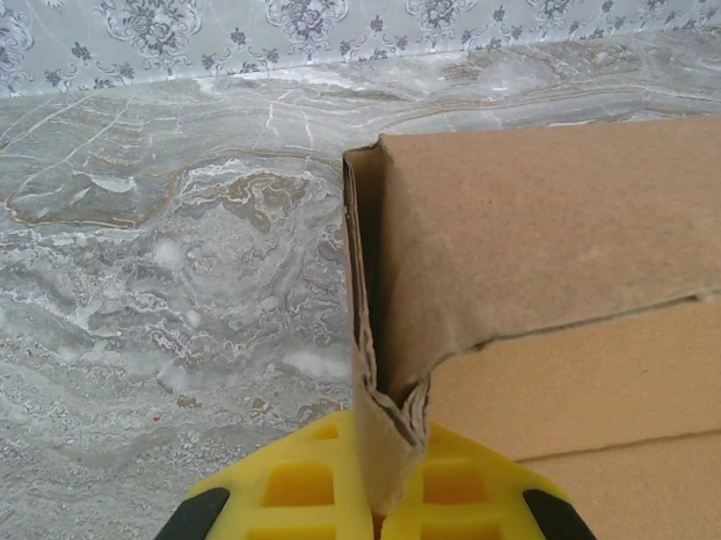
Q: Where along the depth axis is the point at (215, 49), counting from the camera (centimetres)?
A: Roughly 36.6 centimetres.
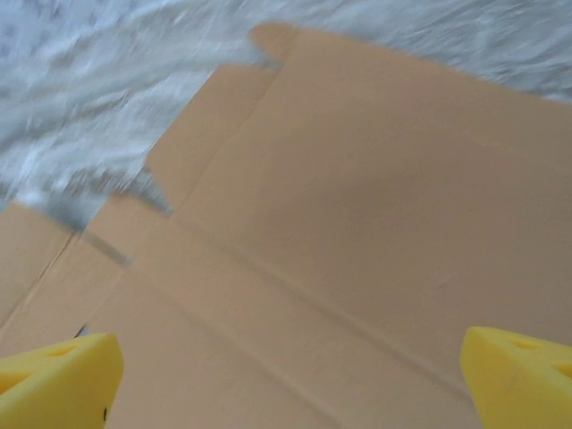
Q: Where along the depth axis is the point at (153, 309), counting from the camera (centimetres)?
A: Roughly 25.0 centimetres.
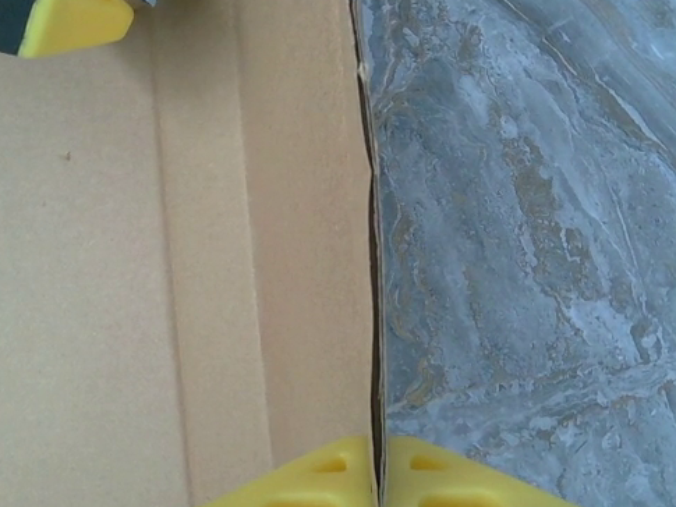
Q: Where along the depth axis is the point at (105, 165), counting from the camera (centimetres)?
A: Roughly 27.2 centimetres.
